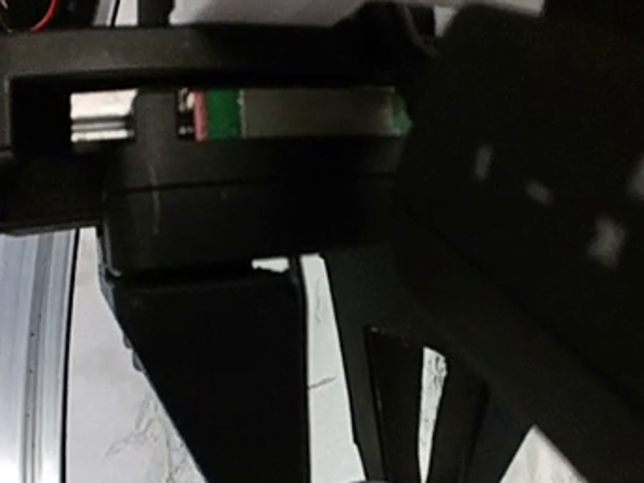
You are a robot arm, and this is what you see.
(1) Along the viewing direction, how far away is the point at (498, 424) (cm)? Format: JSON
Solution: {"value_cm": 10}
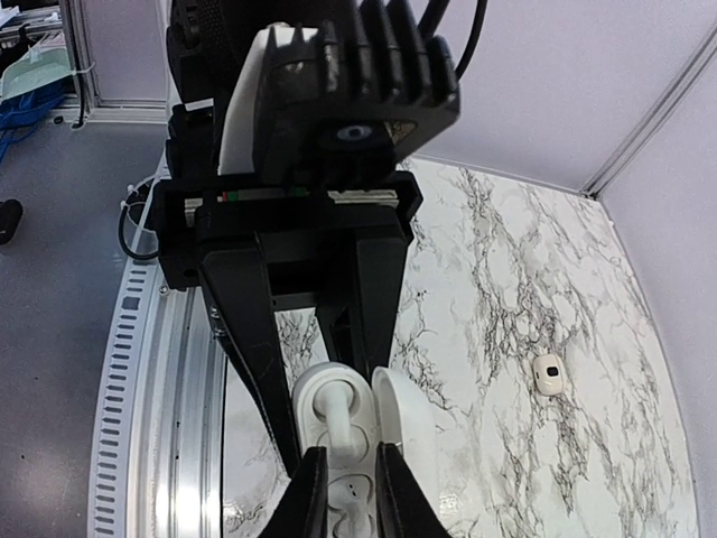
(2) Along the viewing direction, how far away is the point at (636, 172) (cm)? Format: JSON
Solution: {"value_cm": 63}
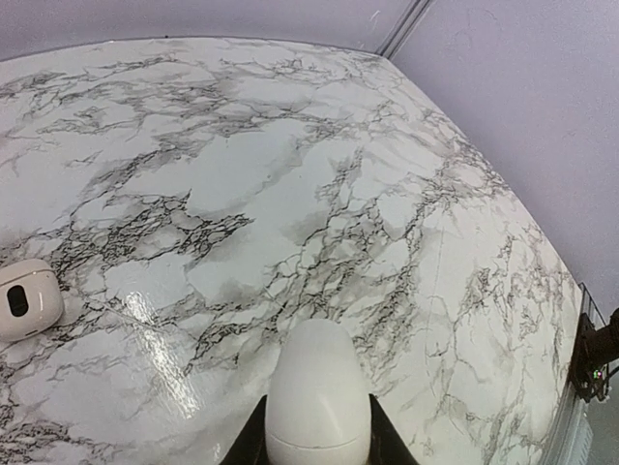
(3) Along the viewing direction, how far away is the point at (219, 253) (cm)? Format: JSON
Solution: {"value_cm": 23}
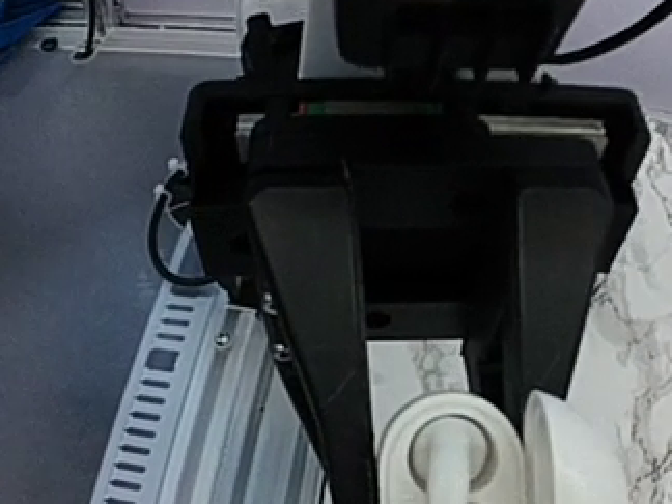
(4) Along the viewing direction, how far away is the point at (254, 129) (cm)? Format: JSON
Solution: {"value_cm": 14}
